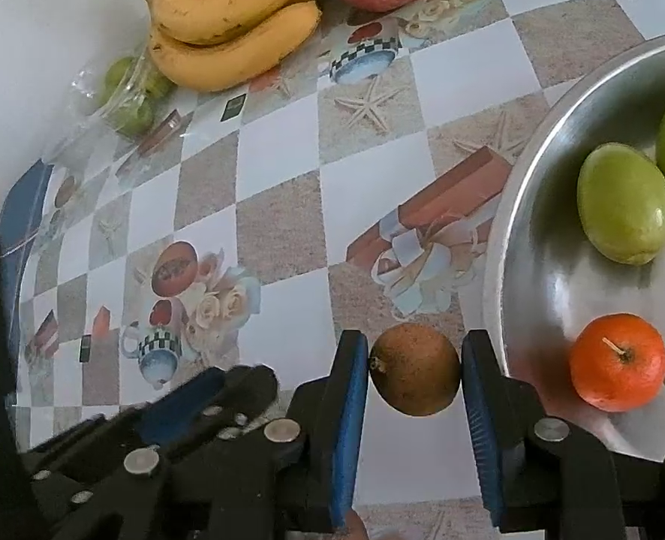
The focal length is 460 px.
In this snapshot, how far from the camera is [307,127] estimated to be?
0.283m

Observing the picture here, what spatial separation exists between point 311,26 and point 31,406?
18.31 inches

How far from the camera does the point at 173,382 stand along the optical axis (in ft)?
0.951

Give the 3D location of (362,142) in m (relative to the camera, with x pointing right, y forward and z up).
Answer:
(0.016, 0.256, 0.073)

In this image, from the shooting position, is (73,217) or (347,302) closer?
(347,302)

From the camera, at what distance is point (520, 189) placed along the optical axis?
0.167 metres

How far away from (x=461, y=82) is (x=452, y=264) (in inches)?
4.17

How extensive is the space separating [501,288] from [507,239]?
2.0cm

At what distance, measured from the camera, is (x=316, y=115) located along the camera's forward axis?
282 millimetres

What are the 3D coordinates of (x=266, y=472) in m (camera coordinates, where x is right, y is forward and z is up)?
(-0.012, 0.074, -0.035)

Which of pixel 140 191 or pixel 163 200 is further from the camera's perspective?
pixel 140 191

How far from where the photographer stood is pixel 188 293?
0.304 metres

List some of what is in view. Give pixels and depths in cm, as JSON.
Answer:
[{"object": "tray", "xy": [508, 236], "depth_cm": 16.5}, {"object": "brown fruit", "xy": [414, 369], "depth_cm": 11.8}]

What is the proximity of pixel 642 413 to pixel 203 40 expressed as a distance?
36.9 cm

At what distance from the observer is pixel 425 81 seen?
246mm

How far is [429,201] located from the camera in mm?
223

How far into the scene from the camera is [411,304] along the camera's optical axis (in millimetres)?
213

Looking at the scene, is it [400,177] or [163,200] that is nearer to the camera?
[400,177]
